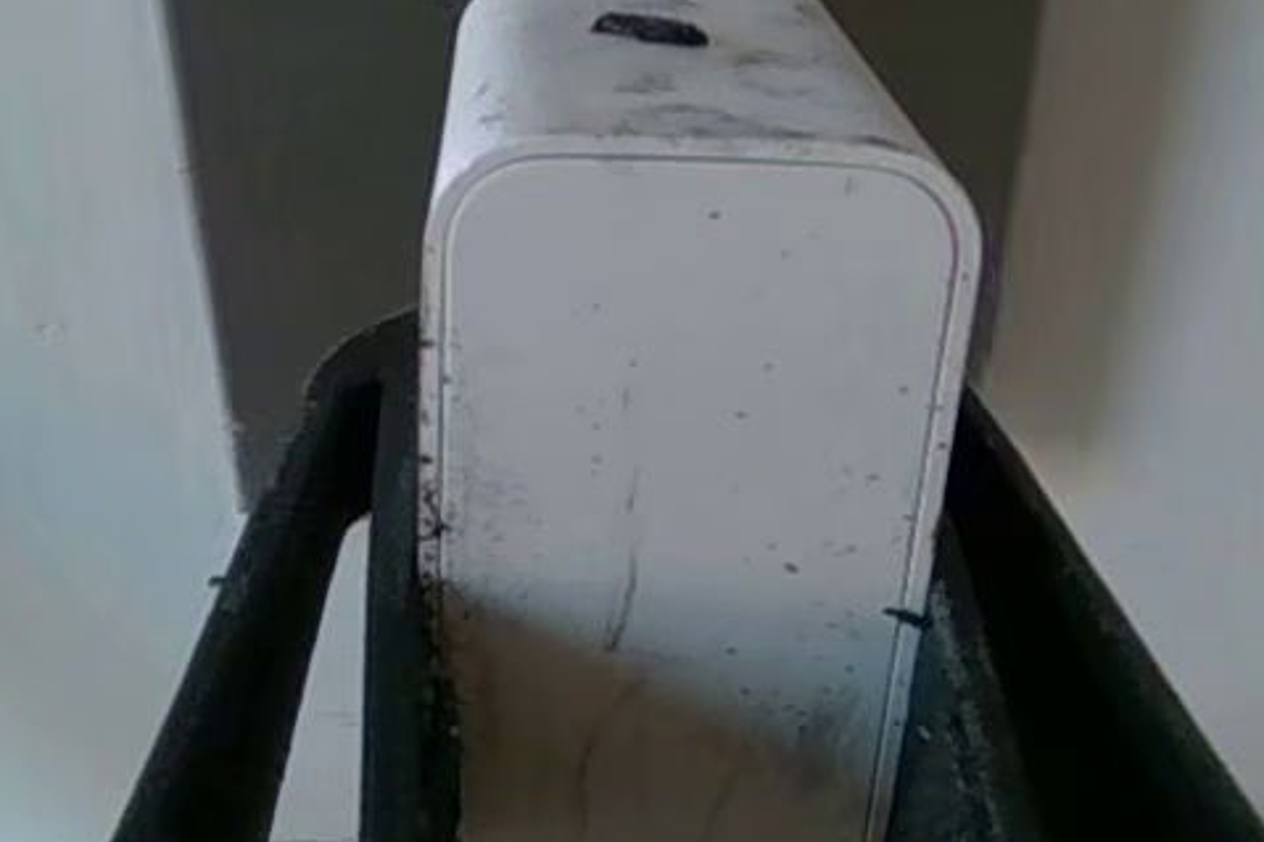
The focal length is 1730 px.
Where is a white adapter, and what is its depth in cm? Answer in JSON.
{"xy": [703, 223], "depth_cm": 8.9}
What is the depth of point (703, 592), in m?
0.097
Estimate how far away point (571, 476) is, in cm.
9.5
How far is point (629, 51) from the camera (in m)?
0.104
